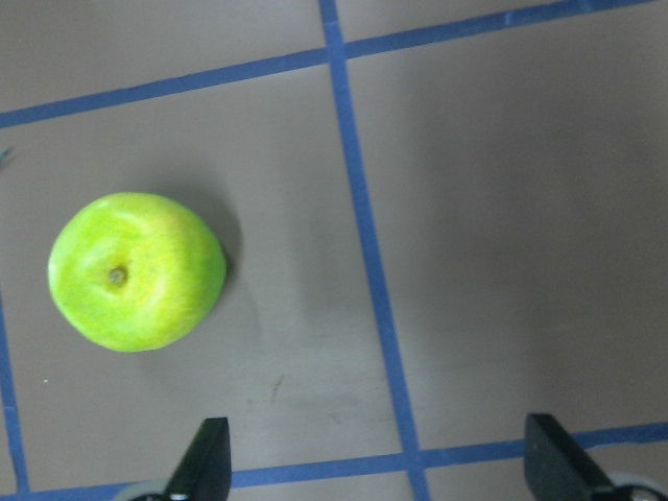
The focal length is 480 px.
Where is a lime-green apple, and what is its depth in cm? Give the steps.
Pixel: (138, 268)
Edges: (76, 329), (193, 212)
Size in pixels = sqrt((193 - 76)**2 + (329 - 212)**2) = 165 px
Physical size ~ 7.9 cm
Depth = focal length * physical size / size in pixels = 480 * 7.9 / 165 = 23.0 cm
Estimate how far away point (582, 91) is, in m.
0.265
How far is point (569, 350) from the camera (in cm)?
26.2
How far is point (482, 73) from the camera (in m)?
0.271
